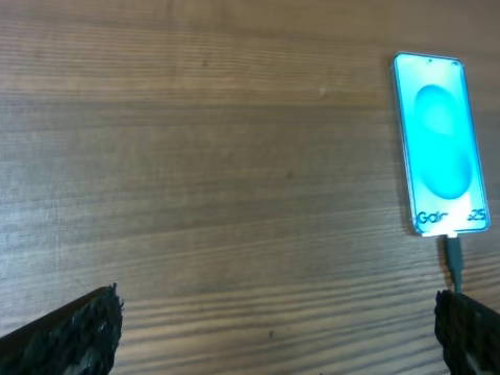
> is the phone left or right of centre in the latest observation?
right
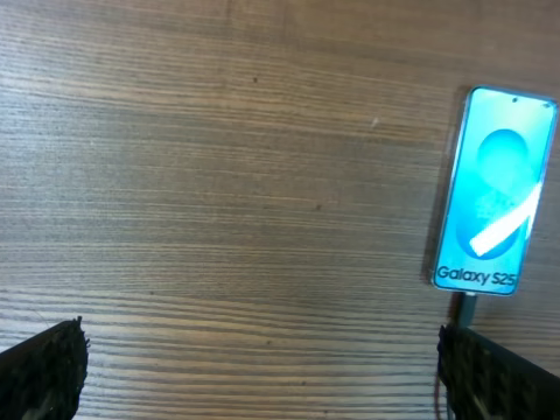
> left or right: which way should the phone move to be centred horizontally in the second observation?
left
